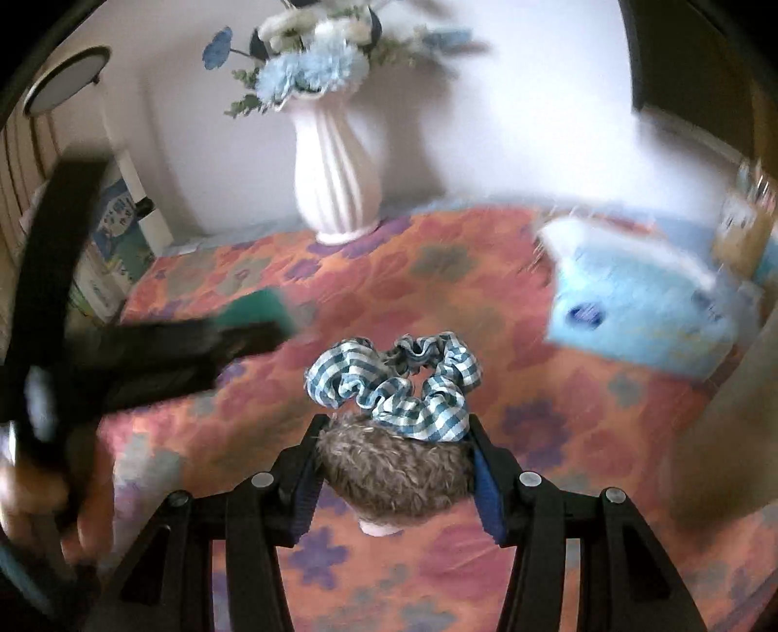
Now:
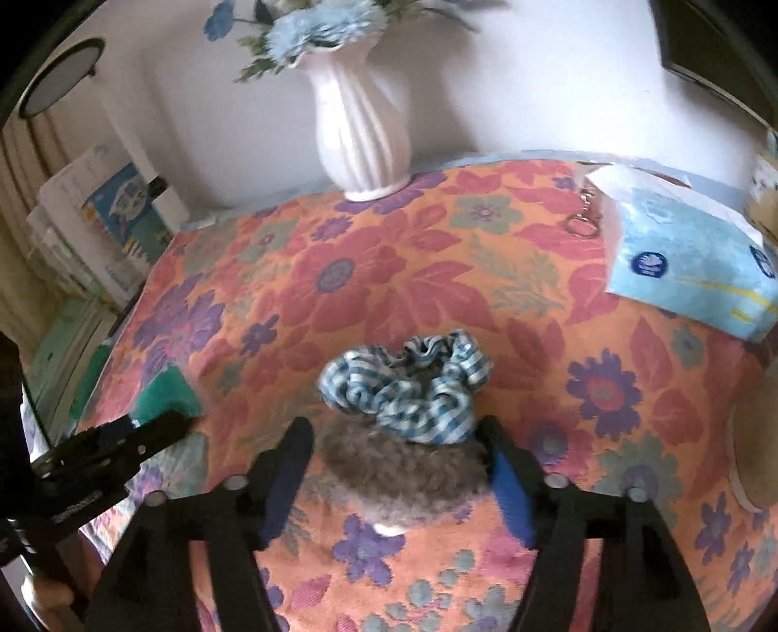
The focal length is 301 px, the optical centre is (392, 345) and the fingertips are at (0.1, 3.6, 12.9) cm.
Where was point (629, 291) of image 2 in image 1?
[567, 341]
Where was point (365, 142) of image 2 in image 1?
[338, 186]
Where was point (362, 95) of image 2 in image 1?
[338, 140]
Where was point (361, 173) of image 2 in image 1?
[332, 216]
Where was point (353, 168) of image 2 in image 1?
[325, 210]
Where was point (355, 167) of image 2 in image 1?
[327, 210]
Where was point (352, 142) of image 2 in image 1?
[326, 185]
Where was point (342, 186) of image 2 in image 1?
[314, 227]
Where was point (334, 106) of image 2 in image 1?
[312, 149]
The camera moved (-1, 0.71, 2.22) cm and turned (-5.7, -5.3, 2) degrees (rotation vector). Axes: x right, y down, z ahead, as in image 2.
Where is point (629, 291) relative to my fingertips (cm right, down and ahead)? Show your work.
Match in image 1: (567, 341)
Lens distortion: too large to triangulate
Estimated depth ≈ 12.4 cm
Right of the camera ≈ 12.9 cm
Down from the camera ≈ -2.9 cm
From the fingertips = (right, down, depth) - fingertips = (12.9, -2.9, 12.4) - (0.1, 3.6, 12.9) = (12.8, -6.5, -0.5) cm
Between the fingers? no
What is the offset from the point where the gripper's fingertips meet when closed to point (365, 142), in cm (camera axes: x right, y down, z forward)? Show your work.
Match in image 1: (338, 186)
Lens distortion: too large to triangulate
Estimated depth ≈ 22.0 cm
Right of the camera ≈ -2.3 cm
Down from the camera ≈ -17.8 cm
From the fingertips = (right, down, depth) - fingertips = (-2.3, -17.8, 22.0) - (0.1, 3.6, 12.9) = (-2.4, -21.4, 9.1) cm
Between the fingers? no
